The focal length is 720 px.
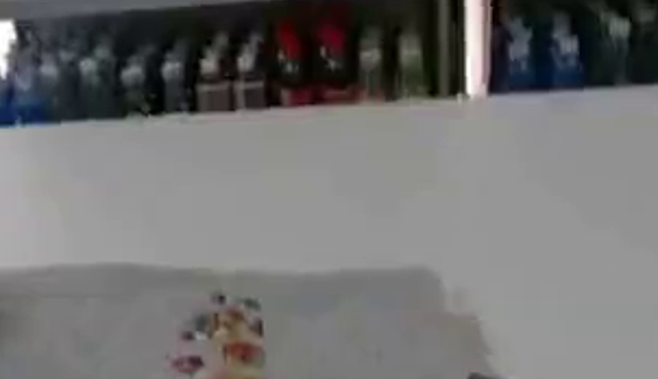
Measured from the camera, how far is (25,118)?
1.348m

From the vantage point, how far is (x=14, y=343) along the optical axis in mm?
292

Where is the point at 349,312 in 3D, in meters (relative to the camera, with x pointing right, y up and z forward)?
(0.009, -0.054, 0.314)

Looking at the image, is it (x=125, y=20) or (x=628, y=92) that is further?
(x=125, y=20)

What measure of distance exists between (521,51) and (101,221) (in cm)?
99.0

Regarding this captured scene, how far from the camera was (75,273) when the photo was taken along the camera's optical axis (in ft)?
1.070

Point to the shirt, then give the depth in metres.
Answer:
[46,377], 0.278 metres

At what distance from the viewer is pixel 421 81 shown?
4.225ft

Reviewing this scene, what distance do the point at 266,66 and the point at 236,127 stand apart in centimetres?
83.7

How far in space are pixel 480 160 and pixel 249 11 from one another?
3.669 ft

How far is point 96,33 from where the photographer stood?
151.4 centimetres

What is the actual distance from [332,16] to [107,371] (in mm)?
1177

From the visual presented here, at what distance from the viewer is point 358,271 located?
0.342 m

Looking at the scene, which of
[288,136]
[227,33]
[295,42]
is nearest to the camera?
[288,136]

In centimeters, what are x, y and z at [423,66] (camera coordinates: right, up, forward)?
(16.6, 21.5, 129.9)

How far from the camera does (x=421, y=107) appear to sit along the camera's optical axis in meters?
0.507

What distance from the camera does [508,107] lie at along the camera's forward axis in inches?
19.45

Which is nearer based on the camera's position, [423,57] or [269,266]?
[269,266]
